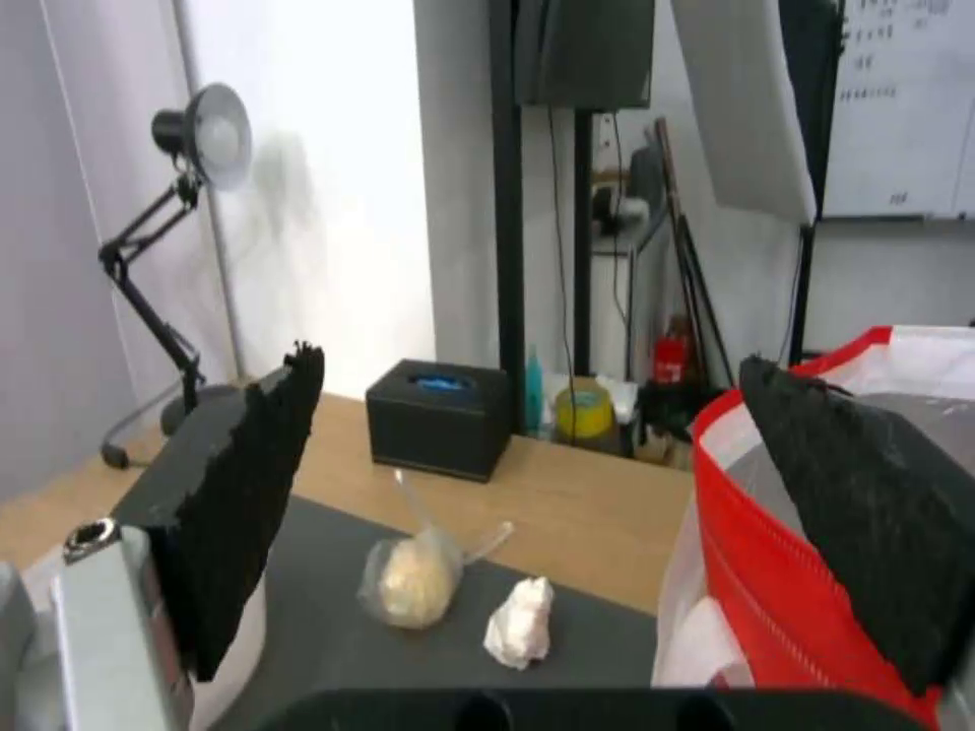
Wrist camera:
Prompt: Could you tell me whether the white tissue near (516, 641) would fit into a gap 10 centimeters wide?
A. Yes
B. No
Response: A. Yes

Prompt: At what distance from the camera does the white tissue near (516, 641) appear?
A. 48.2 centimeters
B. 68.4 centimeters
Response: A. 48.2 centimeters

